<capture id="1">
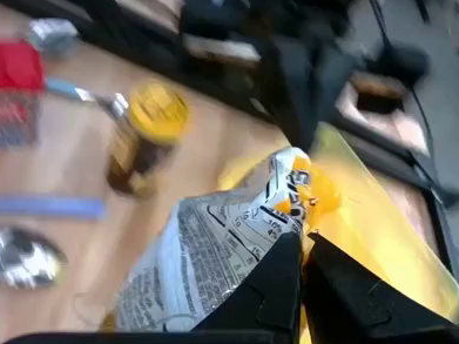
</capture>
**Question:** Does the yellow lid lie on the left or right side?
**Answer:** left

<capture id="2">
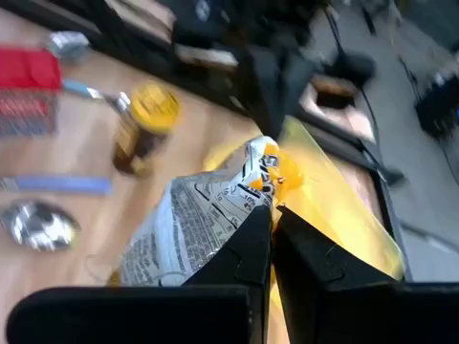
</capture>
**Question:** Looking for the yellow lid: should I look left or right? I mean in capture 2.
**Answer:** left

